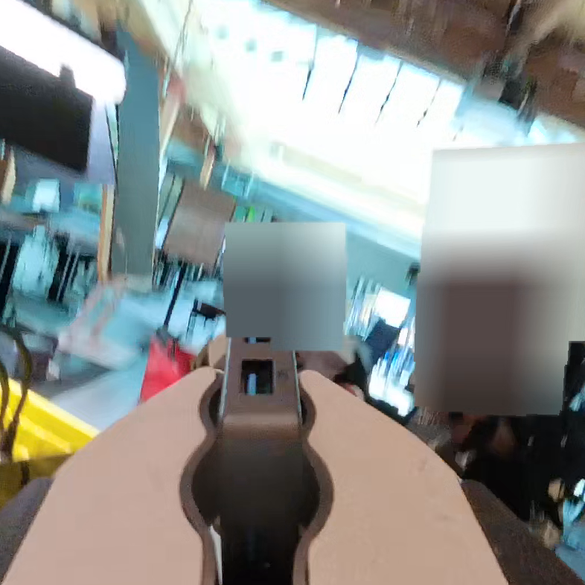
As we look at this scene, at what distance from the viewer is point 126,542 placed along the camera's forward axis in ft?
0.25

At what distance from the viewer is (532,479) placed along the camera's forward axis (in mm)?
1148

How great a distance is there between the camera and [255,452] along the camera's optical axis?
0.313ft

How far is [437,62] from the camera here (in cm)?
530.9

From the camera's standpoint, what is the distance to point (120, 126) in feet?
3.74

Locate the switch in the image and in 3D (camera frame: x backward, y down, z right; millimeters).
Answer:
(257,402), at (-102, 20, -6)

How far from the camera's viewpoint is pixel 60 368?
1.01 m
